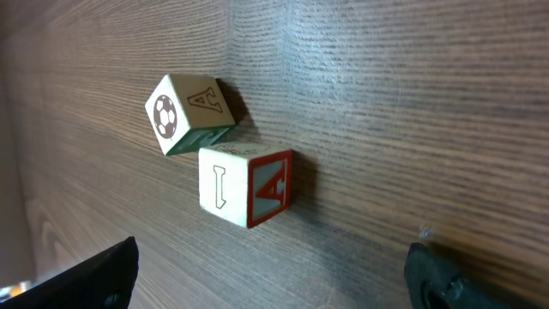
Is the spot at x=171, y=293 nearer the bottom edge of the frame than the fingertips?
Yes.
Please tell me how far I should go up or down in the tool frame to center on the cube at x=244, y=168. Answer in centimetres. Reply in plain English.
The up/down move of the end effector in its own frame that lines it up with the cube at x=244, y=168 is 2.2 cm up.
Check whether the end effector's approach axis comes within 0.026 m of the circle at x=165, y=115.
no
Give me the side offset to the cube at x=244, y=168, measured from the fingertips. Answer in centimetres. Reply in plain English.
The left/right gap between the gripper fingers and the cube at x=244, y=168 measures 1.0 cm left.
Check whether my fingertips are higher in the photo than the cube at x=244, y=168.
No.
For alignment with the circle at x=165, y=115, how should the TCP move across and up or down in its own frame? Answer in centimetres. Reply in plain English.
Aligning the claw with the circle at x=165, y=115 in the gripper's frame takes 5.2 cm left and 3.2 cm up.
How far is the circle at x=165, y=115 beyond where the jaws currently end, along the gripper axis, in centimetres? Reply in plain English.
Only counting the approach direction, the circle at x=165, y=115 is forward of the fingertip plane by 5.9 cm.
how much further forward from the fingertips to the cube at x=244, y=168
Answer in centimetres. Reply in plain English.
In the gripper's forward direction, the gap from the tips to the cube at x=244, y=168 measures 2.3 cm.
